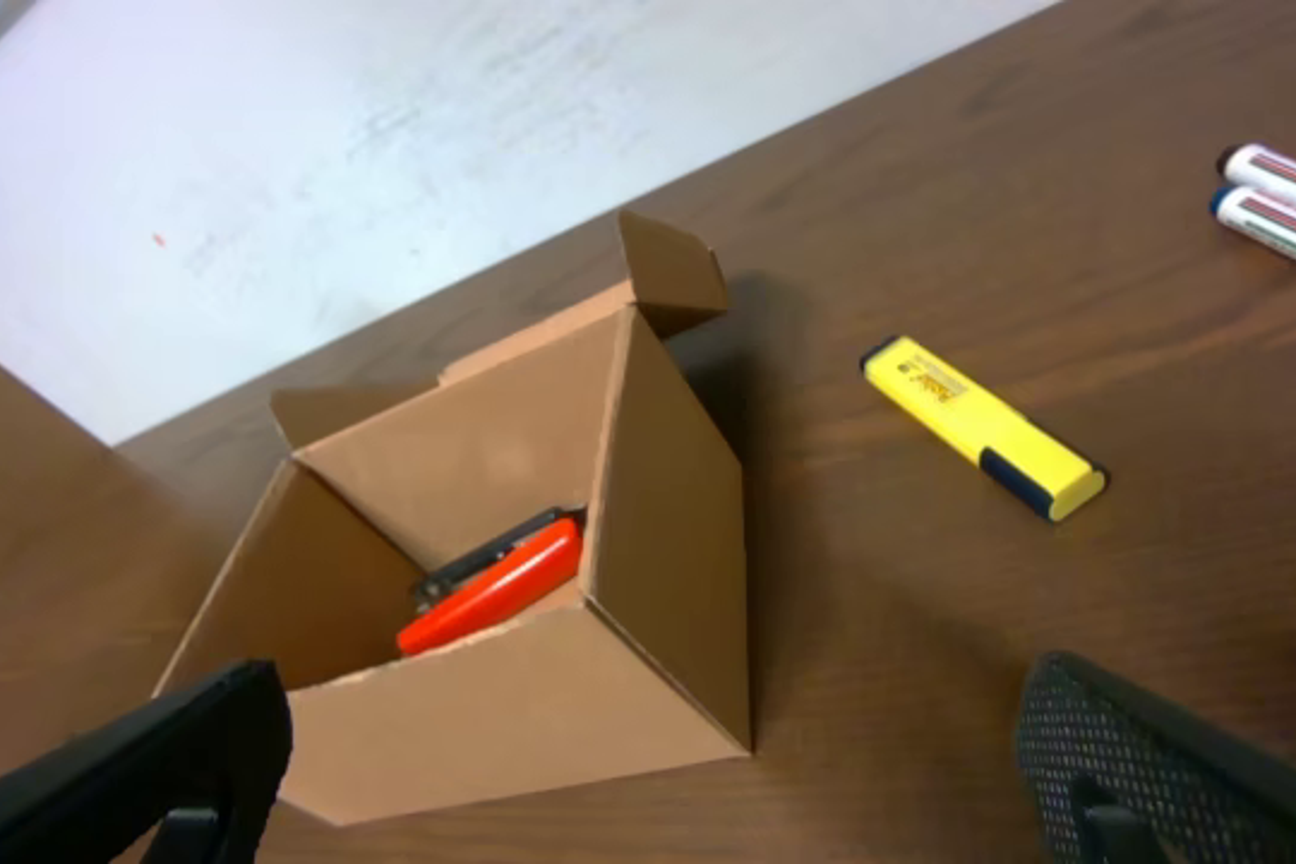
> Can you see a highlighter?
Yes.
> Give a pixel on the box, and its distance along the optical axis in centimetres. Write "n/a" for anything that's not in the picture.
(675, 577), 24.7 centimeters
